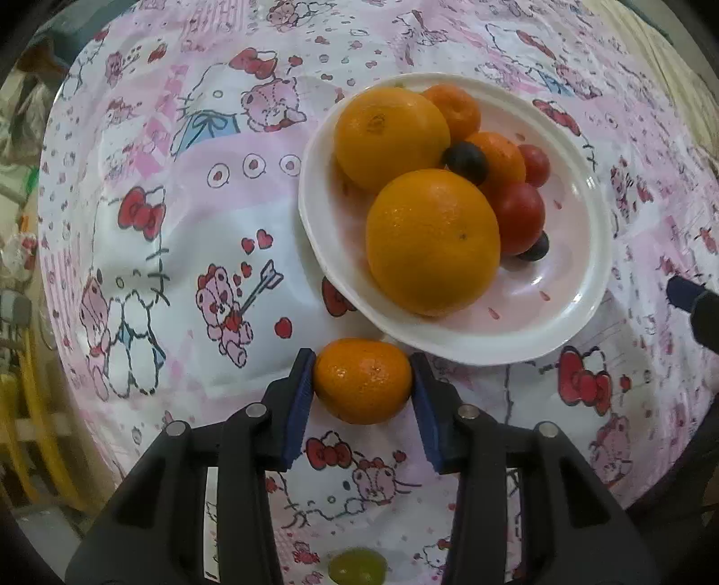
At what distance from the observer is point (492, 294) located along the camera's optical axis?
0.141m

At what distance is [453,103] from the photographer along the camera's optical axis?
0.137m

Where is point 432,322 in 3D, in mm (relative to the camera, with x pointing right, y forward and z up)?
(33, 125, -15)

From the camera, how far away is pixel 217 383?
0.406 ft

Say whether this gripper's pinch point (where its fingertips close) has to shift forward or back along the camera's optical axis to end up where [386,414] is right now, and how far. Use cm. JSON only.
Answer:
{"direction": "back", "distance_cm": 3.0}

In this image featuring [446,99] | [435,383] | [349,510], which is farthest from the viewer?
[446,99]

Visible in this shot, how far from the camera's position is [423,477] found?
0.123 meters

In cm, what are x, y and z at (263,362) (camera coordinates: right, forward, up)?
(-4.8, 12.8, -3.7)

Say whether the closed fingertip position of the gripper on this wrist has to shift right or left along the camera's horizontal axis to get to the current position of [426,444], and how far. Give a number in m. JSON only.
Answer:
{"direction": "right", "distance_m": 0.022}

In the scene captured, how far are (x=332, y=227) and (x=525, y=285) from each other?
0.114 metres

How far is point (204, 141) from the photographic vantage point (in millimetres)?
141

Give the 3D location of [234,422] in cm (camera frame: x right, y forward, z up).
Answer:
(-3.8, 7.0, -4.0)

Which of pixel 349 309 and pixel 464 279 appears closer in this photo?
pixel 464 279

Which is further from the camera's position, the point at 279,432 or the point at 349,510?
the point at 349,510

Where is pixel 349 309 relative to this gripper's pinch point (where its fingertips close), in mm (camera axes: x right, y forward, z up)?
(-6, 6, 25)

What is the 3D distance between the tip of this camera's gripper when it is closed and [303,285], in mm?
46

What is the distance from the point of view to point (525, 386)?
13.2 centimetres

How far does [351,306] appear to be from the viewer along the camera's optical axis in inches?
5.41

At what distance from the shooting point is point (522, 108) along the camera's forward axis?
15.0 cm

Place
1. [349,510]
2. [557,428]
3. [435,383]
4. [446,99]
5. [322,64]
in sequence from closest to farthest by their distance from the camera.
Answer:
[557,428] → [435,383] → [349,510] → [446,99] → [322,64]

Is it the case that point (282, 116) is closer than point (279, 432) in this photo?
No

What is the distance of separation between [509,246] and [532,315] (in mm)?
40

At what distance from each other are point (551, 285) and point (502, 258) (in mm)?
36

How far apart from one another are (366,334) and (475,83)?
0.196 meters

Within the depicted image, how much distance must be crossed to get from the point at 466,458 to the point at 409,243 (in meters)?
0.075

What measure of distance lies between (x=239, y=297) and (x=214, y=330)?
23mm

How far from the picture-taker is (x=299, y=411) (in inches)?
3.39
